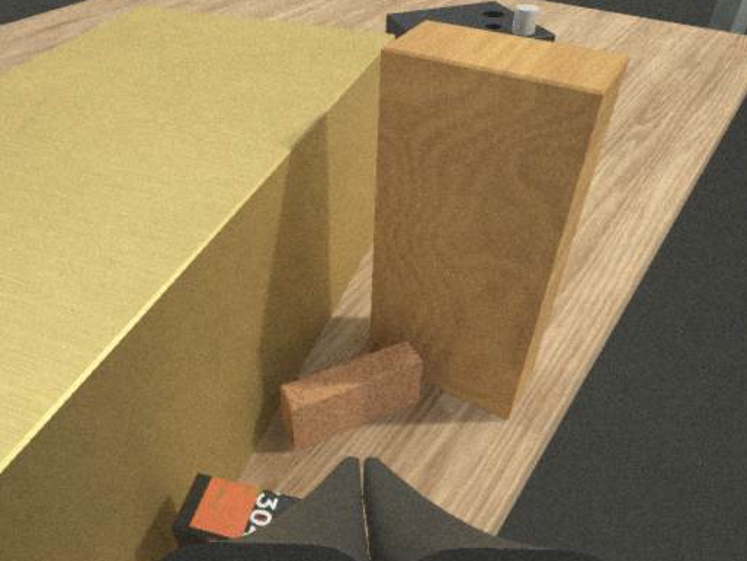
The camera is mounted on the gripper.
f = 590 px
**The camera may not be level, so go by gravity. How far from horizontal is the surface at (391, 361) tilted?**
1 degree

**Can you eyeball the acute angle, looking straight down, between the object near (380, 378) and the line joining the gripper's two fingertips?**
25 degrees

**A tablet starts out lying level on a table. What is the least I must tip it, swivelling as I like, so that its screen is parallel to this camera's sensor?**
49 degrees

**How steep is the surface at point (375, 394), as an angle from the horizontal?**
90 degrees

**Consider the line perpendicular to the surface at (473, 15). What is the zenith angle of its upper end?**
0 degrees

